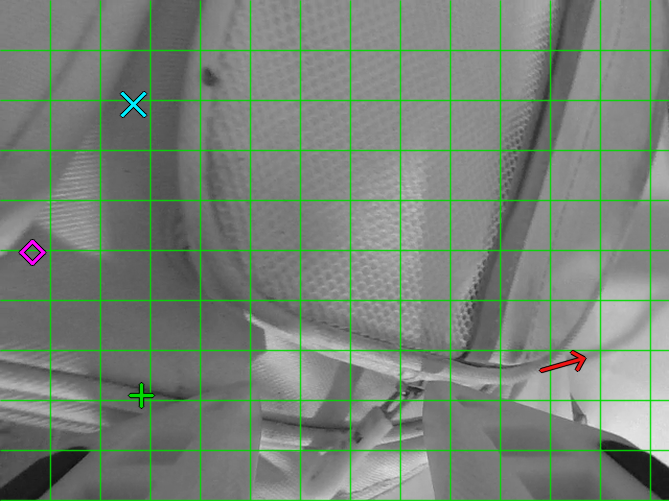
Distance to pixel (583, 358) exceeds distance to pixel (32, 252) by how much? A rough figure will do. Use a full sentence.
Pixel (583, 358) sits deeper in the scene than pixel (32, 252), by 49cm.
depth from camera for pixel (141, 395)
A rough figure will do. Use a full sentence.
Pixel (141, 395) is at a depth of 9cm.
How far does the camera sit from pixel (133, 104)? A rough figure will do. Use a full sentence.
The distance between the lens and pixel (133, 104) is 8cm.
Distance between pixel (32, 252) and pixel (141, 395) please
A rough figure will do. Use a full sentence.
Measured in 3D, the distance from pixel (32, 252) to pixel (141, 395) is 4cm.
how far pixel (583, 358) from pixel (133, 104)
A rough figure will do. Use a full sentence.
The direct distance between pixel (583, 358) and pixel (133, 104) works out to 65cm.
